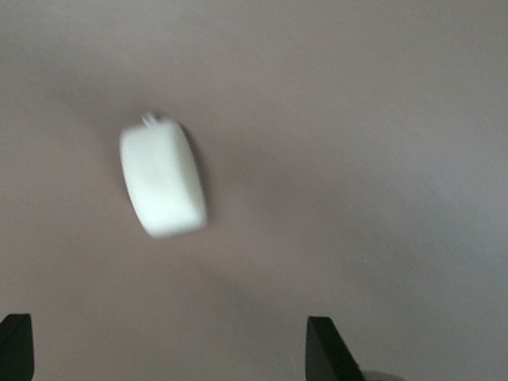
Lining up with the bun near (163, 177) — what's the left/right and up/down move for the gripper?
left: 9 mm / up: 49 mm
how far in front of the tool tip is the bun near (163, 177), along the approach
94 mm
